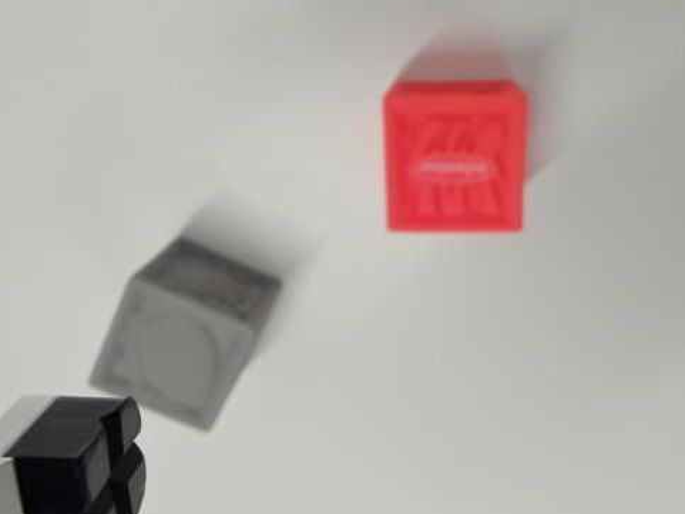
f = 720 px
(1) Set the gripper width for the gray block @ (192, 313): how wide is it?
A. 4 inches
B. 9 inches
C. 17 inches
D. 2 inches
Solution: D.
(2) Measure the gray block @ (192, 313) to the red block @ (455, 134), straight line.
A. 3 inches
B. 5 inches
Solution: B.
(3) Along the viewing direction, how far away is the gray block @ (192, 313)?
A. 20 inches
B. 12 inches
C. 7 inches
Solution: B.
